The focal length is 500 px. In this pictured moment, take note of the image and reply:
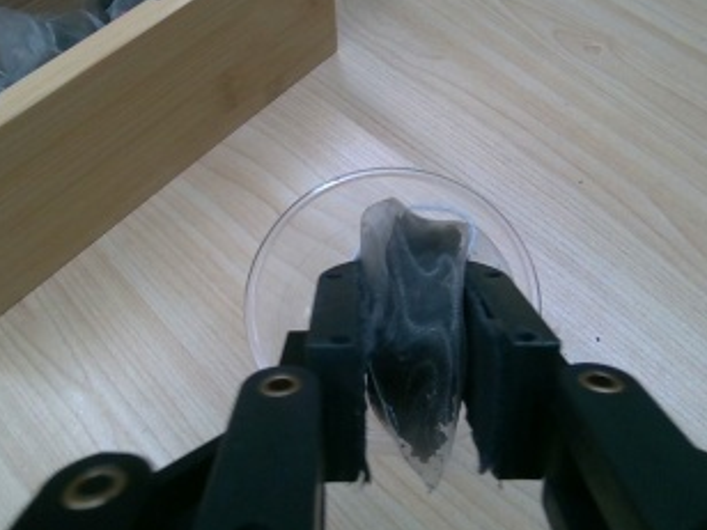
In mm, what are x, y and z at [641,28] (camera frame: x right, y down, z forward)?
(163, -134, 277)

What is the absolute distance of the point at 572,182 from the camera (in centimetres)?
23.8

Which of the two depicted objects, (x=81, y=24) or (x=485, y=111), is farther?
(x=485, y=111)

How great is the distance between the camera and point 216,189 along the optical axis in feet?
0.785

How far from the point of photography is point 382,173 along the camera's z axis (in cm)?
24.2

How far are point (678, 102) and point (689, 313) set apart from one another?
118 millimetres

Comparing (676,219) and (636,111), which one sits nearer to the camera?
(676,219)

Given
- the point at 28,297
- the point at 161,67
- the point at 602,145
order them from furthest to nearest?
the point at 602,145 → the point at 28,297 → the point at 161,67

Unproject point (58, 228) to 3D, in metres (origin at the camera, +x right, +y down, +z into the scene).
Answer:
(-0.122, -0.015, 0.209)

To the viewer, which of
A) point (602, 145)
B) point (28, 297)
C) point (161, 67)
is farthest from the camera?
point (602, 145)

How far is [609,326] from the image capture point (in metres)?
0.211

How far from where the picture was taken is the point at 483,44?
0.273 meters

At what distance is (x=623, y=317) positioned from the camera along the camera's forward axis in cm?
21.2

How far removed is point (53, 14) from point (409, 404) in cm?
23.0

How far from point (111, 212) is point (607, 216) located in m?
0.228

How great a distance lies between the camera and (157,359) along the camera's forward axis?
0.683 feet

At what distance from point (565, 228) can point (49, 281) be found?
234 mm

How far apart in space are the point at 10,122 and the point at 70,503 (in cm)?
15.7

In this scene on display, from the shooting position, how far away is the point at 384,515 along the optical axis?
0.184 meters

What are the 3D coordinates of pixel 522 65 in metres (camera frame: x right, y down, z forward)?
(0.092, -0.108, 0.268)

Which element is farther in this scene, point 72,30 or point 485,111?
point 485,111

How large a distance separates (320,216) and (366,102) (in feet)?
0.232

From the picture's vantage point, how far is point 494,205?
23.4 cm
